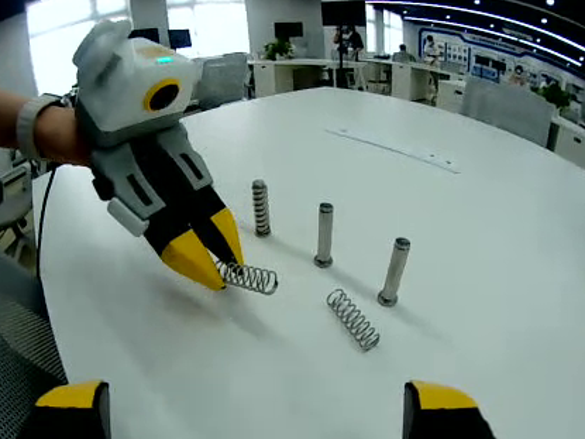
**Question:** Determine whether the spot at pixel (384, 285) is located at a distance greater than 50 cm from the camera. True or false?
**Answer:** false

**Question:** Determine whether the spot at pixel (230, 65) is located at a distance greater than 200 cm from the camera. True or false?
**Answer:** true

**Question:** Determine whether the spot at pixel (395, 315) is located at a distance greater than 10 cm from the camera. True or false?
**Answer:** true

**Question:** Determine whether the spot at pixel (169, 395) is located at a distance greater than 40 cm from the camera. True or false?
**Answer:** false

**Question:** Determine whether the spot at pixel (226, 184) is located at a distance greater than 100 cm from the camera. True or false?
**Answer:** false

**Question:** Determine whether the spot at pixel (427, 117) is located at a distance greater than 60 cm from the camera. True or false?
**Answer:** true

